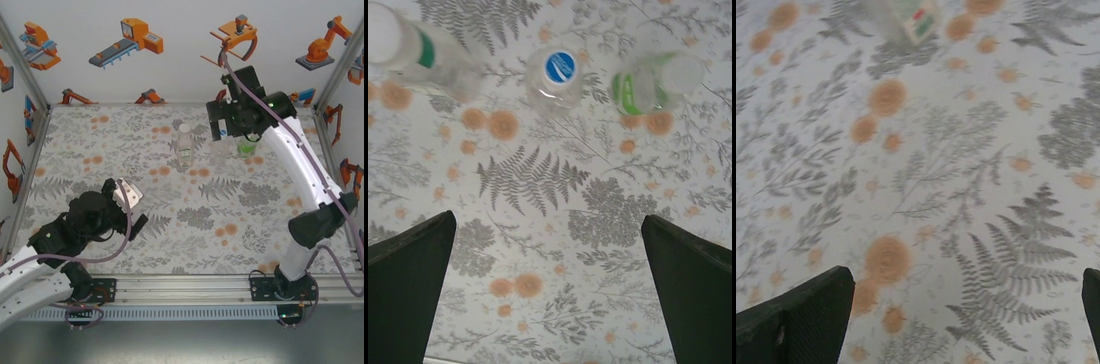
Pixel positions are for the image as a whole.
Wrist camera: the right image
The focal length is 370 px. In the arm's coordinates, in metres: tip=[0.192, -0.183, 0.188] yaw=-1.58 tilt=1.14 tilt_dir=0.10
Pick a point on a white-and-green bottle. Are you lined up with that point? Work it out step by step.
White-and-green bottle: at (911, 18)
Where the gripper would land if it went straight down: (1013, 302)
Gap right in the image ≈ -0.097 m
Gap up in the image ≈ 0.293 m
Image right, in the arm's axes = (cos(yaw), sin(yaw)) = (cos(-1.58), sin(-1.58)) = (-0.009, -1.000)
Image up, in the arm's axes = (-sin(yaw), cos(yaw)) = (1.000, -0.009)
Move = gap right × image right + gap up × image up = -0.097 × (-0.009, -1.000) + 0.293 × (1.000, -0.009) = (0.294, 0.094) m
New position = tip + move = (0.192, -0.183) + (0.294, 0.094) = (0.486, -0.089) m
Length of the move = √(0.294² + 0.094²) = 0.309 m
Lined up (within 0.02 m)? 0.309 ≥ 0.02, so no
